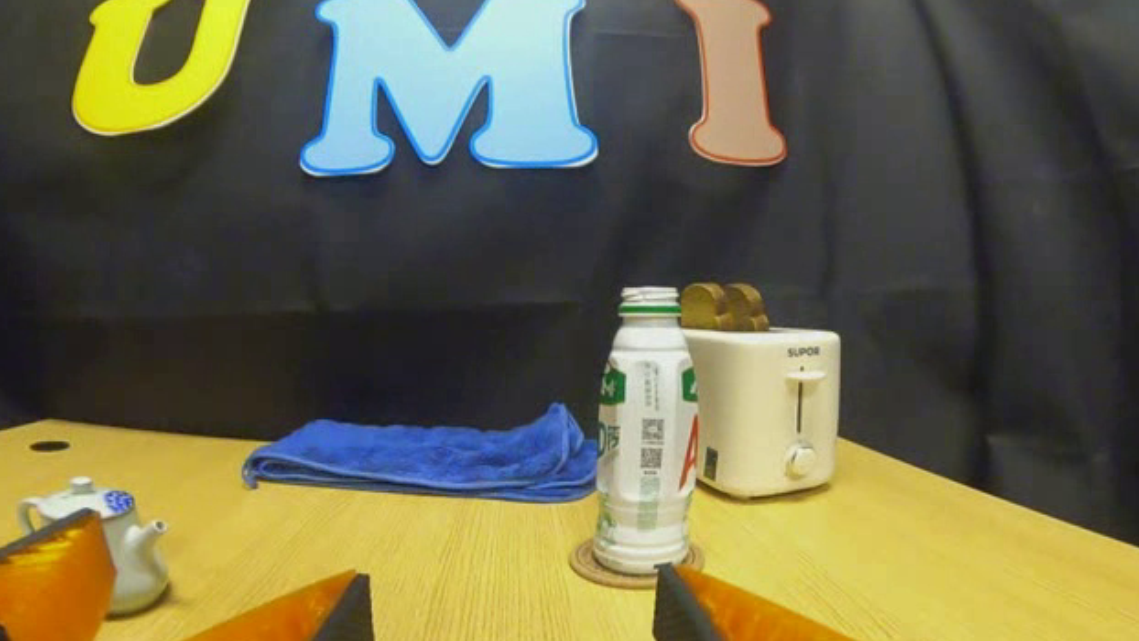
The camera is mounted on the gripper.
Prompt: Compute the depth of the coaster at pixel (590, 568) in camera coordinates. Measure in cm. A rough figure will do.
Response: 36

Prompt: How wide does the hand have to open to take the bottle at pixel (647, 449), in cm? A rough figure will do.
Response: 6

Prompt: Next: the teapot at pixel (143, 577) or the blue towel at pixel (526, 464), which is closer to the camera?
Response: teapot

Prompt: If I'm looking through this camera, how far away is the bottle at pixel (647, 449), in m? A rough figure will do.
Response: 0.33

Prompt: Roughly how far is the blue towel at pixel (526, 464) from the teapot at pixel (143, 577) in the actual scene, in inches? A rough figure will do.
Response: 14

